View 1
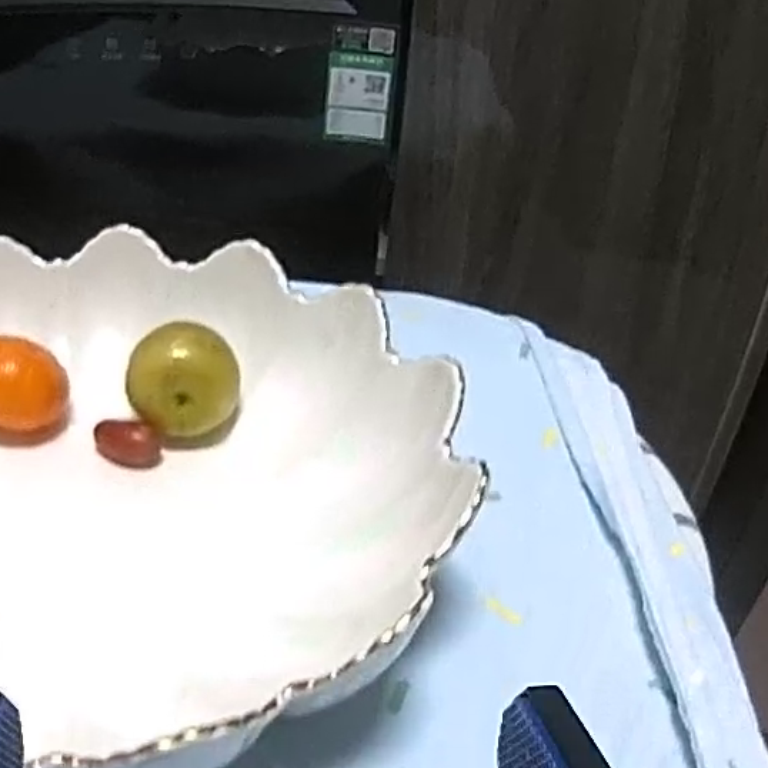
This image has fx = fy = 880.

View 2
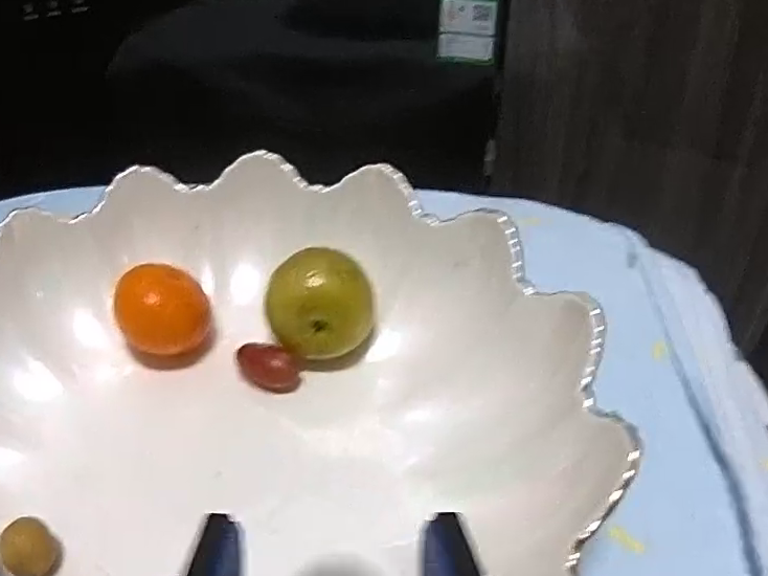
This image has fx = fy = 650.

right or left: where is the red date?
Left
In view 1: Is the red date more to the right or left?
Left
